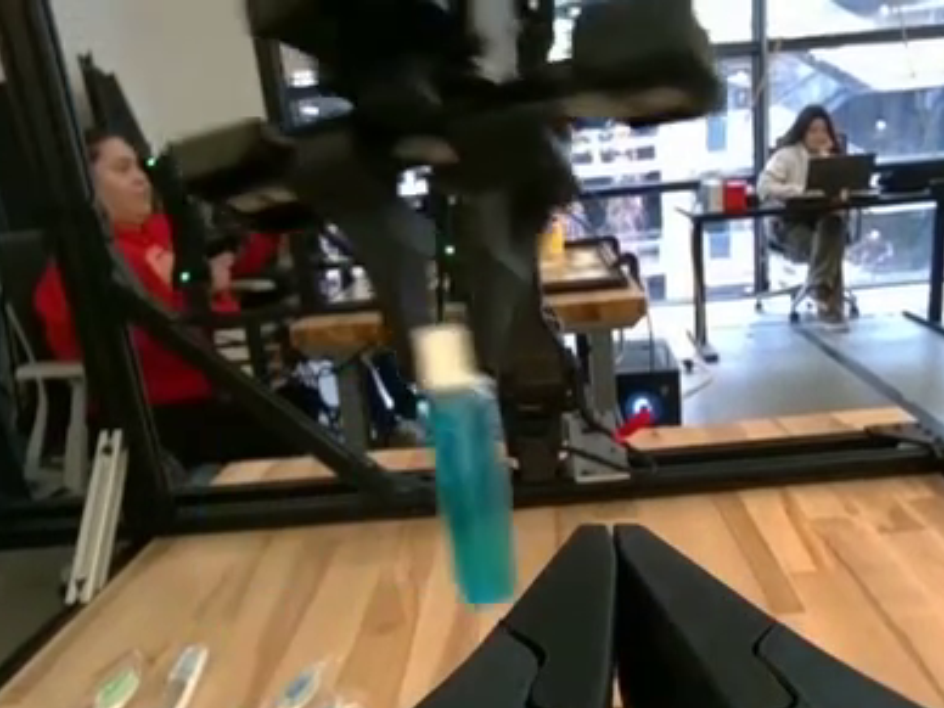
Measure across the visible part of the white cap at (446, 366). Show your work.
True span ≈ 2.0 cm
Opposite edges: (438, 327), (451, 388)
Apparent span = √((451 - 438)² + (388 - 327)²) = 62 px
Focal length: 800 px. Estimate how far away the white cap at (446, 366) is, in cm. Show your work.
Depth = focal length × true span / apparent span = 800 × 2.0 / 62 = 25.8 cm
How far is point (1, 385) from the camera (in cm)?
291.1
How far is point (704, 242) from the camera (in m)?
4.13
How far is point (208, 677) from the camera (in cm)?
51.5
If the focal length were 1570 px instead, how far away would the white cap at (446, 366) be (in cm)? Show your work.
Depth = focal length × true span / apparent span = 1570 × 2.0 / 62 = 50.6 cm
